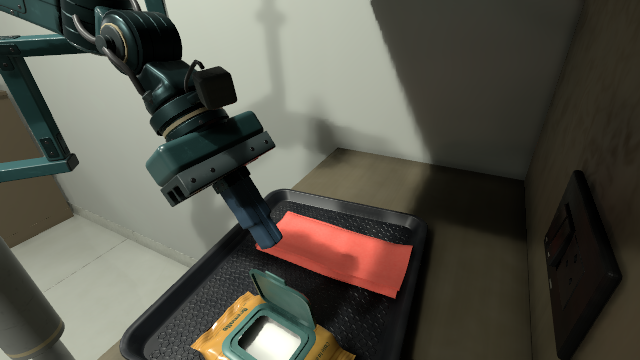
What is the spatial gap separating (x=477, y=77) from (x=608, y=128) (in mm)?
348

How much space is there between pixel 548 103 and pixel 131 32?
63.0 cm

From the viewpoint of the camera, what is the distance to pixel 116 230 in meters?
1.829

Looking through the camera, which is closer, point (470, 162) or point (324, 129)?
point (470, 162)

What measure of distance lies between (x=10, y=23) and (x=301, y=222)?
5.532 feet

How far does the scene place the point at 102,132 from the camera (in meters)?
1.364

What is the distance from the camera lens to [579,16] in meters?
0.474

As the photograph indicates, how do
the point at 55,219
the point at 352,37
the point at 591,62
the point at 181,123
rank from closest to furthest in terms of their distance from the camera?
the point at 181,123 → the point at 591,62 → the point at 352,37 → the point at 55,219

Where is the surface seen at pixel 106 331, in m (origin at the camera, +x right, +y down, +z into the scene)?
(-0.893, 0.634, 1.287)

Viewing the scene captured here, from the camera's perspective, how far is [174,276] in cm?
153.5

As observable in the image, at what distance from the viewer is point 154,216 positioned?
1505 millimetres

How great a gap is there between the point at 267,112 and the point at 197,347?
646 mm

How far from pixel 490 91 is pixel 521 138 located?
109mm

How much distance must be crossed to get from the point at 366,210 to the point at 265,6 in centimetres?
53.4

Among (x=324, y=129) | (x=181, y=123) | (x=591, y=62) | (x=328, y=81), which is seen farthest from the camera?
(x=324, y=129)

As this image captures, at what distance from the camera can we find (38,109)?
57.9cm

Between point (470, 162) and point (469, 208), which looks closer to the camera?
point (469, 208)

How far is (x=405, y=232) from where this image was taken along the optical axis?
0.493m

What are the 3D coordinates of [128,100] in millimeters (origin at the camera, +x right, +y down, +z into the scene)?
(-719, -298, 1155)

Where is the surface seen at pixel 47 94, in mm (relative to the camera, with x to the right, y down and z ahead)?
(-1283, -403, 1449)

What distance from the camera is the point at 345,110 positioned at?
740 millimetres

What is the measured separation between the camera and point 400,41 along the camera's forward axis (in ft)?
2.007

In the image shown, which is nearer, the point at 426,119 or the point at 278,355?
the point at 278,355
